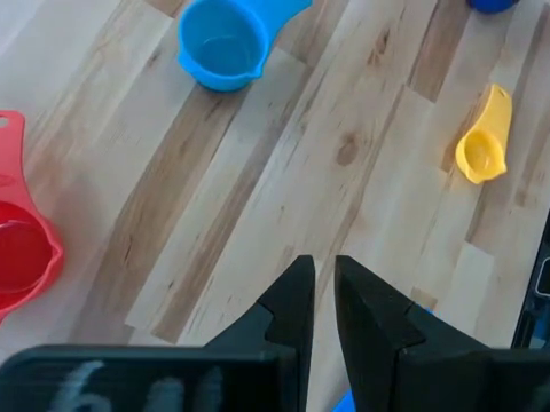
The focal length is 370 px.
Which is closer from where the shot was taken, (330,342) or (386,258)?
(330,342)

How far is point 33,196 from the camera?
0.296m

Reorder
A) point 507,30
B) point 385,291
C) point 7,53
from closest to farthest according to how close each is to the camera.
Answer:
point 385,291, point 7,53, point 507,30

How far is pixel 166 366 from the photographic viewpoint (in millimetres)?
35

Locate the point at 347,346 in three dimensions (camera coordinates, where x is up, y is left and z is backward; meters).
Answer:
(-0.034, -0.018, -0.089)

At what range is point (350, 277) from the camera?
0.088m

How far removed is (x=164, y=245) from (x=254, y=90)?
162 mm

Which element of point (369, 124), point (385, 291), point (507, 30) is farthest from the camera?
point (507, 30)

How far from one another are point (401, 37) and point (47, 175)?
14.49 inches

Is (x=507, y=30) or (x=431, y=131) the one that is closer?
(x=431, y=131)

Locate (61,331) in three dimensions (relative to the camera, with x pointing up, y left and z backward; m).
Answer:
(-0.096, 0.162, -0.288)

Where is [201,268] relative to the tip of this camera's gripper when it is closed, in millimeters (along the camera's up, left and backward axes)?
(-33, 78, -209)

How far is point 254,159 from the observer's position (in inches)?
13.41

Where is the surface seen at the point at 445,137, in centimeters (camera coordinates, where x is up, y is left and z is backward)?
(7.4, -18.6, -39.4)

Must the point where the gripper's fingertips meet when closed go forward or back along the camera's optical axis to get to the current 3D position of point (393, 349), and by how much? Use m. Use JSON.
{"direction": "back", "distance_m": 0.048}

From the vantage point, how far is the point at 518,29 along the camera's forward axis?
0.441 meters

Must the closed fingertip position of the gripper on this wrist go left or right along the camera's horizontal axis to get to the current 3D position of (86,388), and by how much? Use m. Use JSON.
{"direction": "left", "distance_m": 0.034}

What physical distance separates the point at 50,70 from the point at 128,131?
7.7 cm

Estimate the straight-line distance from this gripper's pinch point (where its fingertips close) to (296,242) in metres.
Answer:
0.232

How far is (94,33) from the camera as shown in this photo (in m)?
0.322

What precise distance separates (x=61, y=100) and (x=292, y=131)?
0.642 ft

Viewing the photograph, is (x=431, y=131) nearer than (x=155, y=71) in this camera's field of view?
No

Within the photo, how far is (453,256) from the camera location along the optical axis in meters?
0.378

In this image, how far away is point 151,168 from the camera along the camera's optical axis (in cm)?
31.8

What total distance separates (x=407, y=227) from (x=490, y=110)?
16.4cm

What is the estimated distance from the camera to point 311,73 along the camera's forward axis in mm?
365

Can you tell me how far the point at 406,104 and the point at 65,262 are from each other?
0.350 meters
